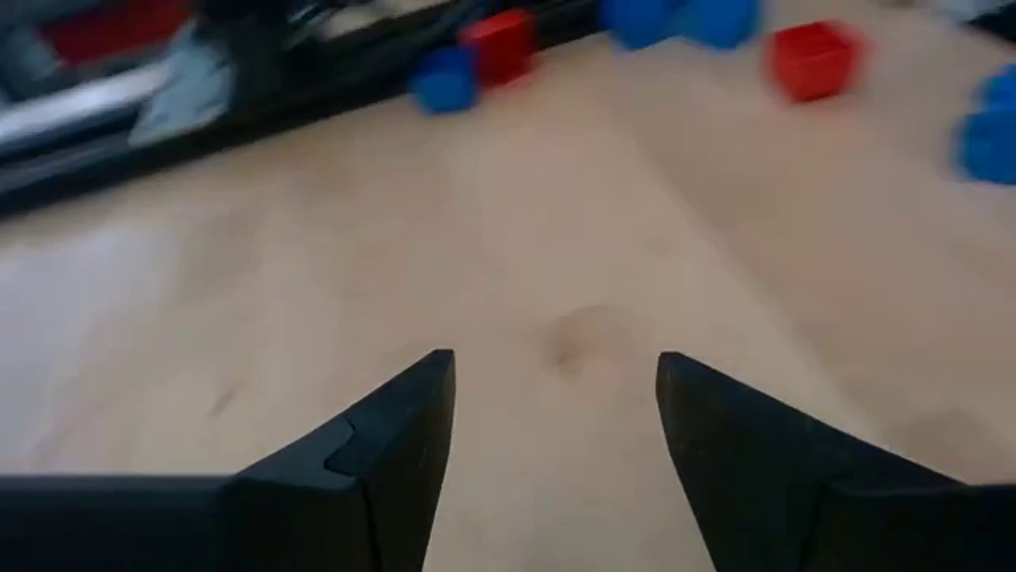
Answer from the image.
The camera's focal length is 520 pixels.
Suppose a straight sweep across the picture passes the red cube near column 813, row 50 and then the small blue block near column 442, row 85. Does it end on the right or left side? Left
A curtain drawn sideways across the camera's view hides the small blue block near column 442, row 85 sooner than the red cube near column 813, row 50. Was it drawn from the left or right? Left
